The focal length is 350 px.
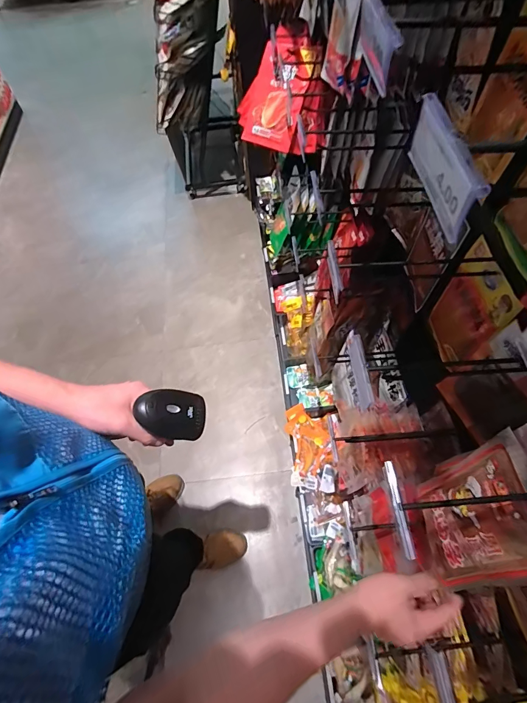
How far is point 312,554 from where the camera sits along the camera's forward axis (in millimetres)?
1072

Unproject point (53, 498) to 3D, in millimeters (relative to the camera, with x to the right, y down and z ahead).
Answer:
(-165, 116, 276)

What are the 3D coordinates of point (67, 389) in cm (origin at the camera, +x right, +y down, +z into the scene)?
(-23.9, 4.6, 42.9)

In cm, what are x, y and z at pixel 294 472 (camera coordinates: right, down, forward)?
(10.1, 39.5, 115.0)

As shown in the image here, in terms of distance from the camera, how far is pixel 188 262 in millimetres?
1959

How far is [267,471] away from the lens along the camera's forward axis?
1.39 metres

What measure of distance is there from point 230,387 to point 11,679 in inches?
55.15

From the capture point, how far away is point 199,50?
1.58 metres

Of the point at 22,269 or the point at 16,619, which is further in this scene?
the point at 22,269

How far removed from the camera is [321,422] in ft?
4.20

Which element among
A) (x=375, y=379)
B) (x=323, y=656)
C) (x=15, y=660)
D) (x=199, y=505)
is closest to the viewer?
(x=15, y=660)

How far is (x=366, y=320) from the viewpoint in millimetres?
1127

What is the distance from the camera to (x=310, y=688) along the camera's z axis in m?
1.25

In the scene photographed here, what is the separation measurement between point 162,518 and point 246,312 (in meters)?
0.98

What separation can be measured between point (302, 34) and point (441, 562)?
53.47 inches

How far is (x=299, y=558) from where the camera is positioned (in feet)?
3.98

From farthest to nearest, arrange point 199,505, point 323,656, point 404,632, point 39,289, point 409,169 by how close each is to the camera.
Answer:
point 39,289
point 199,505
point 409,169
point 404,632
point 323,656

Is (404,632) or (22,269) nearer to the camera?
(404,632)

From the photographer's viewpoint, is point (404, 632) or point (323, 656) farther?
point (404, 632)

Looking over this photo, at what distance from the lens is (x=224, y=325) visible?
5.733 feet

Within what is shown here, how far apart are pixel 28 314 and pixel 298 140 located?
63.16 inches

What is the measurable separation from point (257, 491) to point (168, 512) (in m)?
0.34

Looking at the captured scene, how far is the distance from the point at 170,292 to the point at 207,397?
0.66 m
